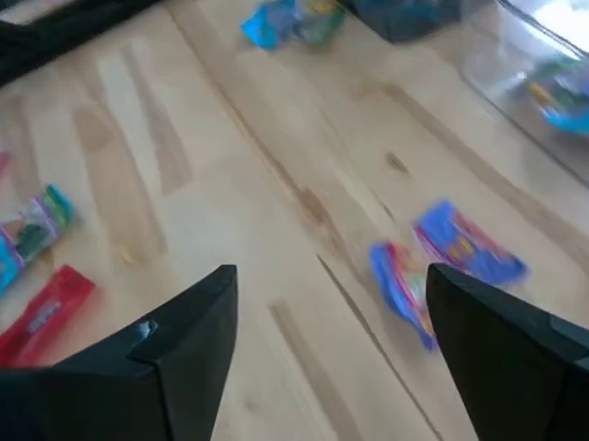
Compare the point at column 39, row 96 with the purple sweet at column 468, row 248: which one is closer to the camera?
the purple sweet at column 468, row 248
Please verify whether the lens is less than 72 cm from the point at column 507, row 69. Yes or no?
yes
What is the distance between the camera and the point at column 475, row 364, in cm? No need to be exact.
8 cm
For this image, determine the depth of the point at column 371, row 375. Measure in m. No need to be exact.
0.22 m
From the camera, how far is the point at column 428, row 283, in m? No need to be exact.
0.11 m
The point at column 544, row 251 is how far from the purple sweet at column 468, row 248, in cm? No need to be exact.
4 cm
